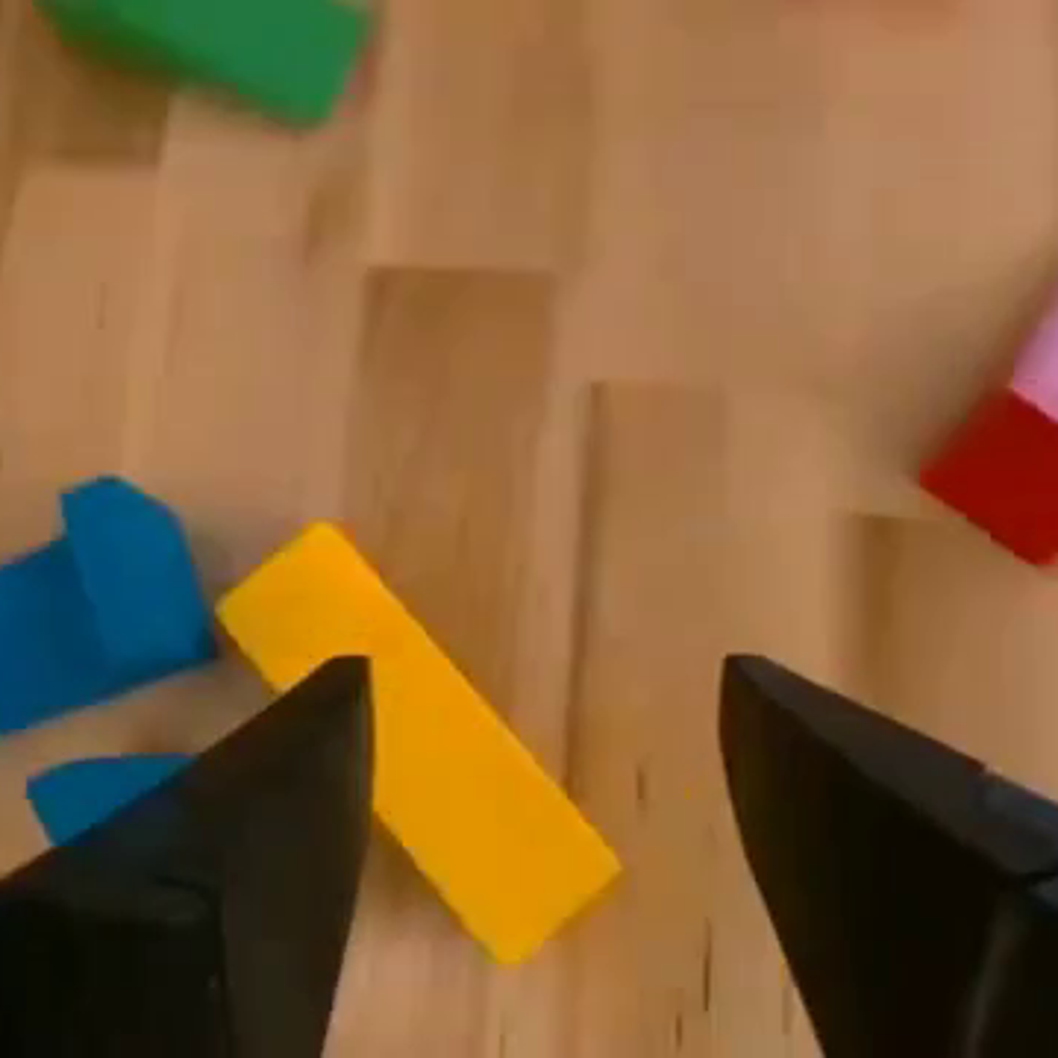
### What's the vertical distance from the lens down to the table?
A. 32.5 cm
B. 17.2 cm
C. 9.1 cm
B. 17.2 cm

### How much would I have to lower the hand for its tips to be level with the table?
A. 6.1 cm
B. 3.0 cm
A. 6.1 cm

